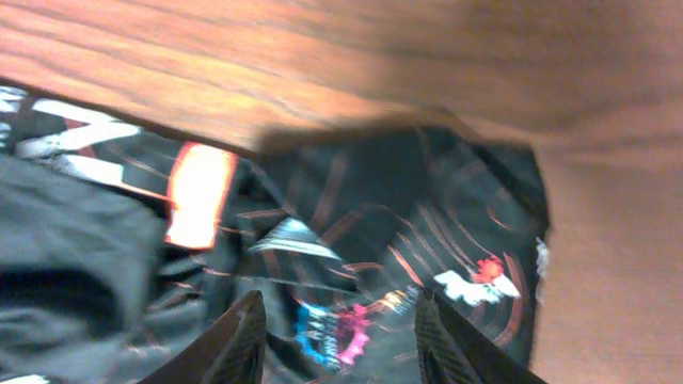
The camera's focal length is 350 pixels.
> Is the spot at pixel (x=565, y=319) further away from the camera than the spot at pixel (x=21, y=254)? True or false?
True
> distance from camera to the spot at pixel (x=64, y=106)? No need to be exact.
The camera's distance to the spot at pixel (x=64, y=106) comes out to 7 inches.
> Give the 3D distance separating the spot at pixel (x=21, y=254) and the spot at pixel (x=609, y=56). No need to be exact.
The spot at pixel (x=609, y=56) lies at a distance from the spot at pixel (x=21, y=254) of about 14 inches.
> Camera-to-spot at pixel (x=554, y=282) range? No need to be exact.
The depth at the spot at pixel (x=554, y=282) is 8 inches.
> Please determine how far apart the spot at pixel (x=64, y=106) and the spot at pixel (x=163, y=110) are. No need to be exact.
distance from the spot at pixel (x=64, y=106) to the spot at pixel (x=163, y=110) is roughly 2 inches
> Camera-to-spot at pixel (x=609, y=56) range? No need to be exact.
From where the picture was taken, the spot at pixel (x=609, y=56) is about 8 inches away.
